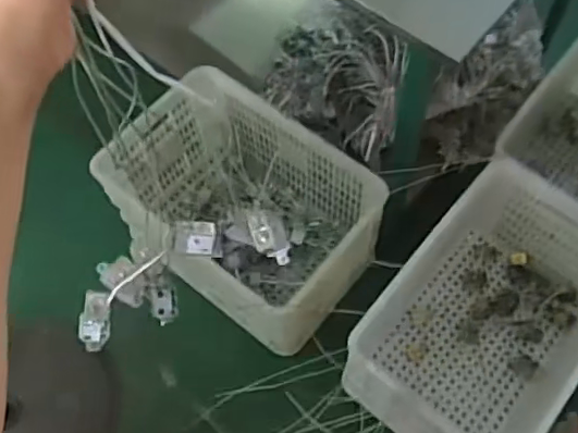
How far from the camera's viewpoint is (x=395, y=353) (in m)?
1.344

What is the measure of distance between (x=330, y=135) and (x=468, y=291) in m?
0.458

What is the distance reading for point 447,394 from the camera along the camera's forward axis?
4.267 ft

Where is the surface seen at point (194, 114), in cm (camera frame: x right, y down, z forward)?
(-21.3, -23.0, 144.2)

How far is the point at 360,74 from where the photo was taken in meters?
1.267

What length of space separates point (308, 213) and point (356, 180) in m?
0.245

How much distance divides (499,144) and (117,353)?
893 millimetres

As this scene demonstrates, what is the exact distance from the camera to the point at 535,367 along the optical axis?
1.299 metres

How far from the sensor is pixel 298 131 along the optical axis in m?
1.281

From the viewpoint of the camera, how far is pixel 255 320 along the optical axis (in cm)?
137.1

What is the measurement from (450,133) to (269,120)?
398mm

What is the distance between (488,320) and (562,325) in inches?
6.04

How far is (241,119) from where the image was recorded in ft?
4.687

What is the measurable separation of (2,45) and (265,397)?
1131 mm

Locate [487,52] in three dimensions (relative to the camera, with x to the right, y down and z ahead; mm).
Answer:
(396, -327, 1245)

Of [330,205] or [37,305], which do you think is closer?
[37,305]

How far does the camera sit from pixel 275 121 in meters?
1.292

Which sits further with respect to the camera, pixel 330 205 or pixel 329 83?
pixel 330 205

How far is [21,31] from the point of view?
0.878 feet

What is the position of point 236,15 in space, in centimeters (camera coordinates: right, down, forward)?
(-15.0, -58.1, 183.9)
